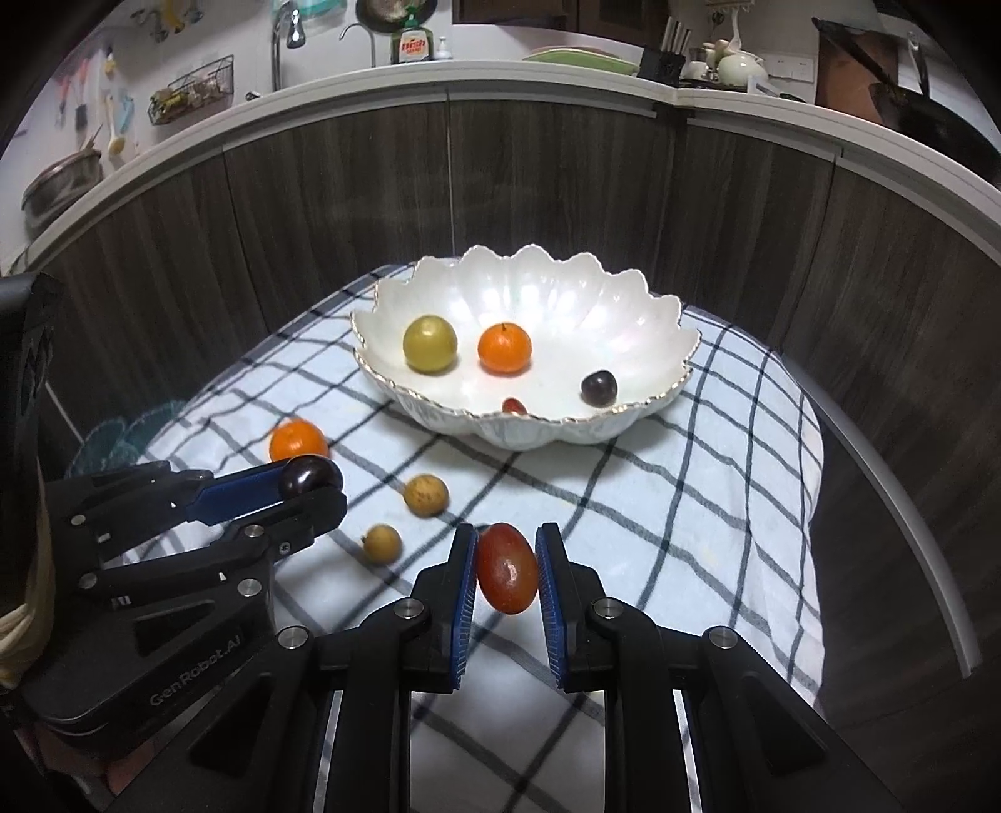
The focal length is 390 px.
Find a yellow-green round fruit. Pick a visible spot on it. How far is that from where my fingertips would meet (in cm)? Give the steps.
Where the fingertips would meet: pixel (509, 538), depth ≈ 12.9 cm
Yellow-green round fruit: pixel (429, 344), depth ≈ 30.7 cm
Ahead = object depth - fingertip depth = 30.7 - 12.9 = 17.8 cm
Right of the fingertips ≈ -6.4 cm
Down from the fingertips ≈ -10.8 cm
Straight-line distance = √(ahead² + right² + down²) = √(17.8² + (-6.4)² + (-10.8)²) = 21.8 cm
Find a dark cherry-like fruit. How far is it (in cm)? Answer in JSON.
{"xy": [599, 388], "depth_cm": 29.1}
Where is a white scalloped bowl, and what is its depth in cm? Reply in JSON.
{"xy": [625, 326], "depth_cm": 35.4}
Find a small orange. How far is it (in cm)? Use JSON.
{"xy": [503, 348], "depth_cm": 31.2}
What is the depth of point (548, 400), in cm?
30.7
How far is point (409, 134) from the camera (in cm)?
47.9
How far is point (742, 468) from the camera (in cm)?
25.6
